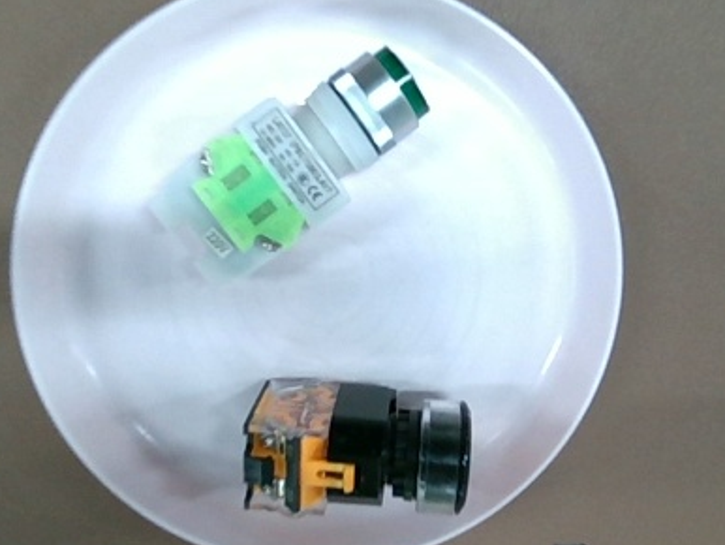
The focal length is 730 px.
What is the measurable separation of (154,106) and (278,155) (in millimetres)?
48

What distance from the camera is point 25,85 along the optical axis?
22.4 cm

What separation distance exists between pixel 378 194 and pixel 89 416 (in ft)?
0.38

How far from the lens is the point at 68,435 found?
0.22m

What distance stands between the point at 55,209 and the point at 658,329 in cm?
20.1

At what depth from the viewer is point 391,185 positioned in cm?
23.4

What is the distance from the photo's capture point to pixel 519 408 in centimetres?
24.5

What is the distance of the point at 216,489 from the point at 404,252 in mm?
101

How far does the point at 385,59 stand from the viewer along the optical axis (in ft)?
0.68

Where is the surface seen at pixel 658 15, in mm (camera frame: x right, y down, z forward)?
(95, -82, 231)

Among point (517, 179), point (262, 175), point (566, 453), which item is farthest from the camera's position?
point (566, 453)

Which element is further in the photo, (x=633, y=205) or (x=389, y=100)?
(x=633, y=205)

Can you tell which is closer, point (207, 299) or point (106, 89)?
point (106, 89)

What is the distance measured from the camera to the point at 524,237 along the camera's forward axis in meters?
0.24

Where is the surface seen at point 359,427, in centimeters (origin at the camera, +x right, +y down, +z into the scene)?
(-0.1, 4.6, 21.3)

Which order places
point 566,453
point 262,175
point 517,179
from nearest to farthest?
point 262,175 < point 517,179 < point 566,453

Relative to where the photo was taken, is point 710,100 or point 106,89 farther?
point 710,100

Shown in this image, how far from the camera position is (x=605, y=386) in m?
0.25

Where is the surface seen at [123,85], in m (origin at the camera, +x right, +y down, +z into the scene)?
(-0.070, -0.054, 0.215)

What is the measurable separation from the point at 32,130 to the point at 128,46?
0.05 m

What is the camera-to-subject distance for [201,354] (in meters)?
0.24

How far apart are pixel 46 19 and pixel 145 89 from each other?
3.7 cm

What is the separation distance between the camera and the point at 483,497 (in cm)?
23.8
